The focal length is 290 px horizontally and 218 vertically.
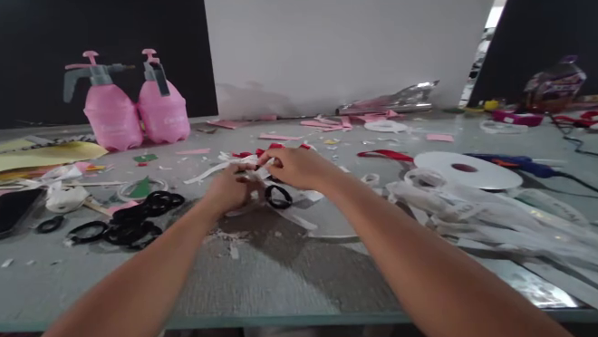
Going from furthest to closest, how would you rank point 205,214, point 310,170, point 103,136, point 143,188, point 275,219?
point 103,136 > point 143,188 > point 275,219 > point 310,170 > point 205,214

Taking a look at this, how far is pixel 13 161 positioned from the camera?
0.560m

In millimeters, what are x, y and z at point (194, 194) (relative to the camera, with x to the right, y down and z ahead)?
(-184, 61, 485)

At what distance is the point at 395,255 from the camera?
31.6 centimetres

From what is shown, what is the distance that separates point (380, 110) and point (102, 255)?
3.164ft

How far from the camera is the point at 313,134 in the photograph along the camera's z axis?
82.1 centimetres

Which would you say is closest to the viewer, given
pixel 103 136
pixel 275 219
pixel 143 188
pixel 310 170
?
pixel 310 170

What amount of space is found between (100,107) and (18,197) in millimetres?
311

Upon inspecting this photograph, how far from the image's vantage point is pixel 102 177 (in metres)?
0.529

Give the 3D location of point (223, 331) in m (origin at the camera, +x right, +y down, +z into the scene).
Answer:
(-0.120, 0.343, 0.460)

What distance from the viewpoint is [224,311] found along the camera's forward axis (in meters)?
0.284

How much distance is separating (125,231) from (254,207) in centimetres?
19.2

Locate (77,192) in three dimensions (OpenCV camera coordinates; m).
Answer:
(-0.373, 0.057, 0.422)

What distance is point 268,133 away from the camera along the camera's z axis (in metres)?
0.821

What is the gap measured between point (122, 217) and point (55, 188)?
0.223 m

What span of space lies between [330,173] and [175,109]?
0.507m

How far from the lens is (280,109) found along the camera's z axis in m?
0.968

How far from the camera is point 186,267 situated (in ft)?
0.958

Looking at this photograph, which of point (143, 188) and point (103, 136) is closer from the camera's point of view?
point (143, 188)

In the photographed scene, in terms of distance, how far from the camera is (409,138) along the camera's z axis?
2.619 ft

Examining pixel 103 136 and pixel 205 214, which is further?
pixel 103 136

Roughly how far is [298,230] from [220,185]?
5.32 inches
